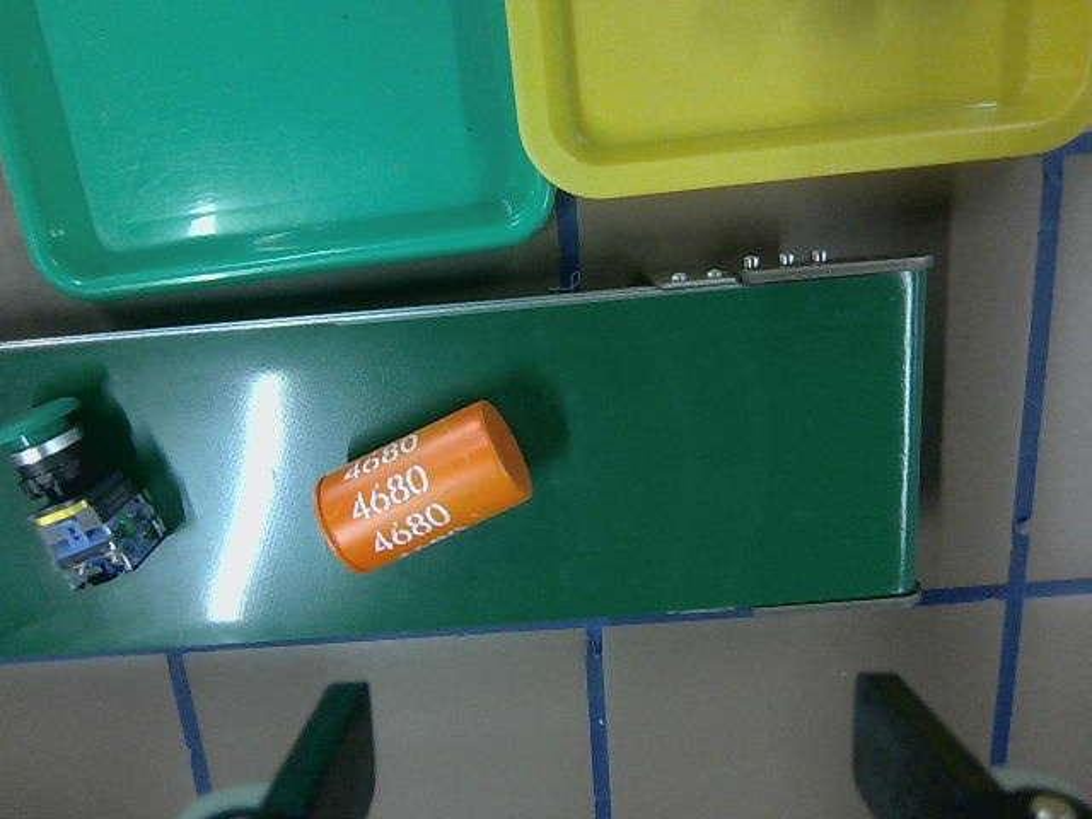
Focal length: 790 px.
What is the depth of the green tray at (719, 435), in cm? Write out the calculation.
Actual size ~ 15.1 cm
Edges: (451, 308), (476, 626)
Apparent size = sqrt((476 - 451)**2 + (626 - 308)**2) = 319 px
Distance = focal length * actual size / apparent size = 790 * 15.1 / 319 = 37.4 cm
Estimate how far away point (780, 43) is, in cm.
36.6
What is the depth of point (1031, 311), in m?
0.40
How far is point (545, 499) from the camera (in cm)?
35.9
